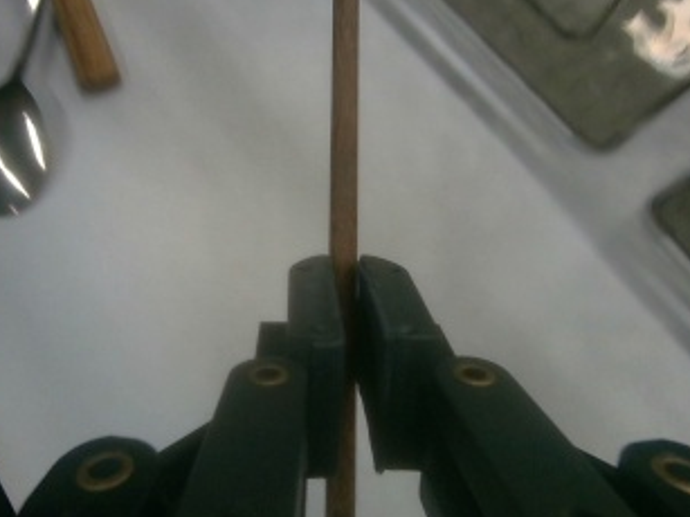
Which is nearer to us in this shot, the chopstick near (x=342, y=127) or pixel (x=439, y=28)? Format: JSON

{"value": "chopstick near (x=342, y=127)"}

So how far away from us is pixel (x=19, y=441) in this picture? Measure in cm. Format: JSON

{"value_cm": 15.3}

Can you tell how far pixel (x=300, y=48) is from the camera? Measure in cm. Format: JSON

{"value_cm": 20.5}

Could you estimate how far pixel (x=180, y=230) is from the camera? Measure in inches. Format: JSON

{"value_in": 7.0}

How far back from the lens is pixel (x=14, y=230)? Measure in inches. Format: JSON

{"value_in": 6.8}

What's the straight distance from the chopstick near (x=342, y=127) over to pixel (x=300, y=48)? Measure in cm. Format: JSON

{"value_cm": 13.2}

